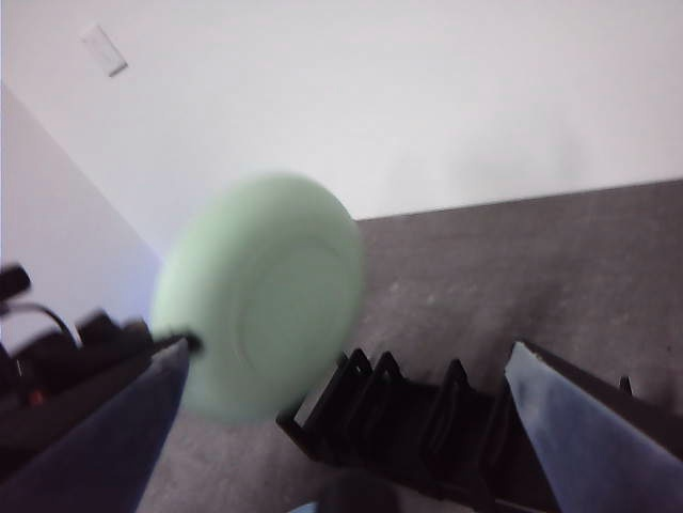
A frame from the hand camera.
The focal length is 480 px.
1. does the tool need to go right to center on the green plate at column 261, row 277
no
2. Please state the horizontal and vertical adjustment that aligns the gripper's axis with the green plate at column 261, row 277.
left: 2.4 inches, down: 2.4 inches
